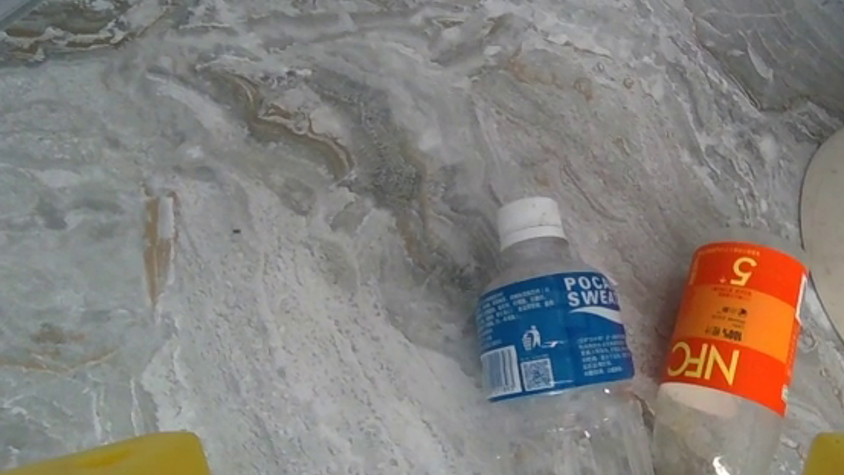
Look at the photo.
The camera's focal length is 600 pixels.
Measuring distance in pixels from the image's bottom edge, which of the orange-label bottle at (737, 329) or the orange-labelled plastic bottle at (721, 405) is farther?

The orange-label bottle

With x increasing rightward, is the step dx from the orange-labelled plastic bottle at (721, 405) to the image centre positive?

No

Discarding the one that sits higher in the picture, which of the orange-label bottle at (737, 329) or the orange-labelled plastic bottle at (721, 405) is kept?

The orange-labelled plastic bottle

